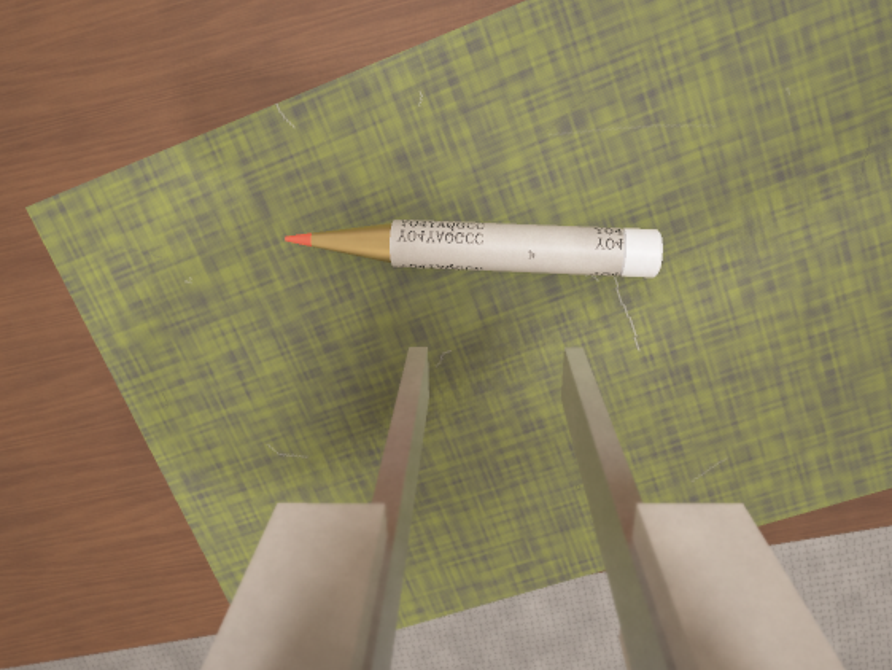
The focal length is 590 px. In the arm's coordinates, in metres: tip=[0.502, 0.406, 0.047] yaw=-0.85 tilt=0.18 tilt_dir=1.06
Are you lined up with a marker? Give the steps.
Marker: at (500, 247)
Spot straight below the gripper: (501, 291)
Offset right in the picture: about -0.001 m
Offset up in the picture: about 0.020 m
Picture right, in the arm's axes = (cos(yaw), sin(yaw)) = (cos(-0.85), sin(-0.85)) = (0.660, -0.751)
Picture up, in the arm's axes = (-sin(yaw), cos(yaw)) = (0.751, 0.660)
Move = offset right * picture right + offset up * picture up = -0.001 * (0.660, -0.751) + 0.020 * (0.751, 0.660) = (0.014, 0.014) m
Target = tip + move = (0.502, 0.406) + (0.014, 0.014) = (0.516, 0.420) m
Distance to move = sqrt(0.014^2 + 0.014^2) = 0.01980 m
Lined up (within 0.02 m)? 0.01980 < 0.02, so yes
